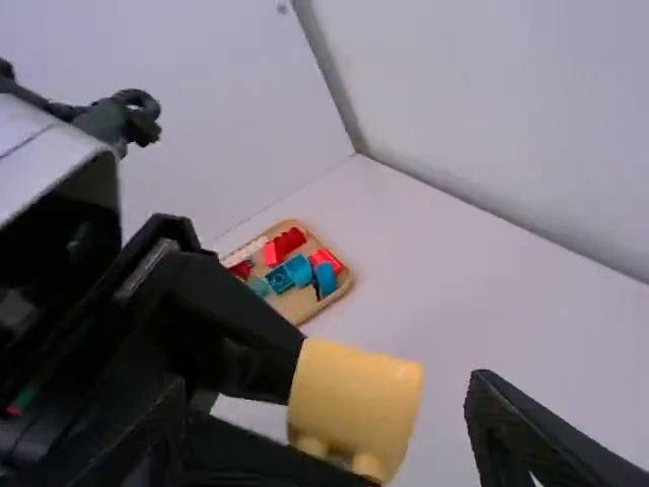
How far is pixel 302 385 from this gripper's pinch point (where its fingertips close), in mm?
10

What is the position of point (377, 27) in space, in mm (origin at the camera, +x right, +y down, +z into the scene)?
(75, -316, 567)

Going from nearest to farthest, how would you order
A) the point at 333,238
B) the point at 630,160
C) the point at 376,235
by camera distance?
the point at 630,160 < the point at 376,235 < the point at 333,238

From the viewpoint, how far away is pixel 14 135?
0.069 meters

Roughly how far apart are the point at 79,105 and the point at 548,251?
0.713 m

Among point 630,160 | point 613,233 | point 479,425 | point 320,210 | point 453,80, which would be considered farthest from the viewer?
point 320,210

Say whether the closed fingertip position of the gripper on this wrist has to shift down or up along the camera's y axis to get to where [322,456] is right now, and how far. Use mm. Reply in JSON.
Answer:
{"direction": "down", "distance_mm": 20}

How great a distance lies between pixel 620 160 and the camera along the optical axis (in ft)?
1.101

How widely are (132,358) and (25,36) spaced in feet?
2.270

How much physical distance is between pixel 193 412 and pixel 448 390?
0.296 metres

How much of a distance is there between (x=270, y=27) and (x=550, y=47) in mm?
515

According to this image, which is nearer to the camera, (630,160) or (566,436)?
(566,436)

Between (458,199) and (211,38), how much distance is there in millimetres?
491

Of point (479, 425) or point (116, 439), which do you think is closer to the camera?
point (116, 439)

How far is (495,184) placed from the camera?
0.513m

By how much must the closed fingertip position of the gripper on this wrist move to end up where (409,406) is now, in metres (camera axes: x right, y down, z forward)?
(0.020, 0.004, 0.002)

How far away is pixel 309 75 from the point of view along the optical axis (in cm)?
76.2

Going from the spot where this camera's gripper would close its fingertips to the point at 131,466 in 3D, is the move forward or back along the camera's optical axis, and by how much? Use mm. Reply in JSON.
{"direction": "back", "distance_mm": 25}

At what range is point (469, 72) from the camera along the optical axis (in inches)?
17.64

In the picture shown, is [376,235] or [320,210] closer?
[376,235]

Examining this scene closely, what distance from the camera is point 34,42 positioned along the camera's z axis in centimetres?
58.4

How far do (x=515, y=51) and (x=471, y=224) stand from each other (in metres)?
0.212

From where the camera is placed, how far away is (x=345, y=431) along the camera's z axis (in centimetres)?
10.0

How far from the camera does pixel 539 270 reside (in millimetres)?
410

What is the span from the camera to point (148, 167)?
0.712 meters

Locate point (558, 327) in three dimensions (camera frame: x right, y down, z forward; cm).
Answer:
(20.7, 7.0, 35.1)

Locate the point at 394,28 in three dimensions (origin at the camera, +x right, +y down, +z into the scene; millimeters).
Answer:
(93, -293, 528)
